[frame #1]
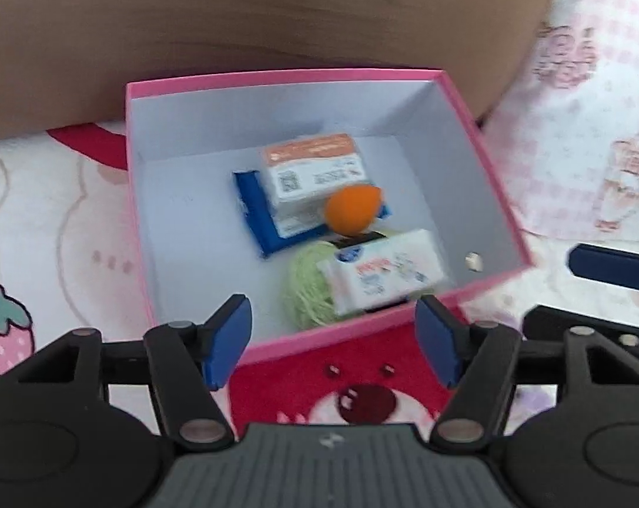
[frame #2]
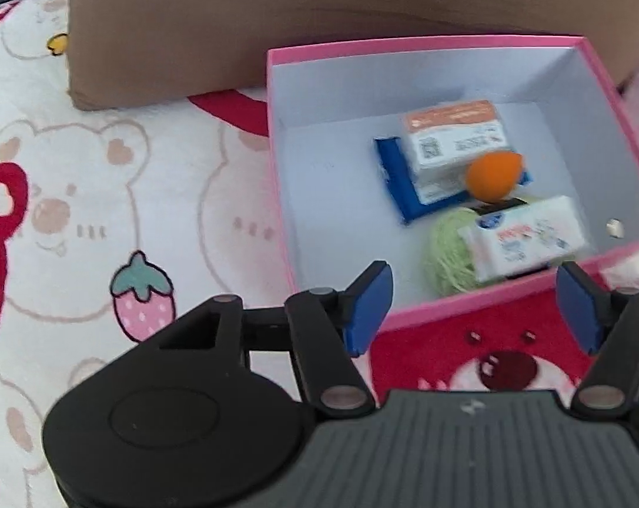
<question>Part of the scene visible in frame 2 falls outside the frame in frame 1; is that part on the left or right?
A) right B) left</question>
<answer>B</answer>
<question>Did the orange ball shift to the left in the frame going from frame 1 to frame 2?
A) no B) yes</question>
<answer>A</answer>
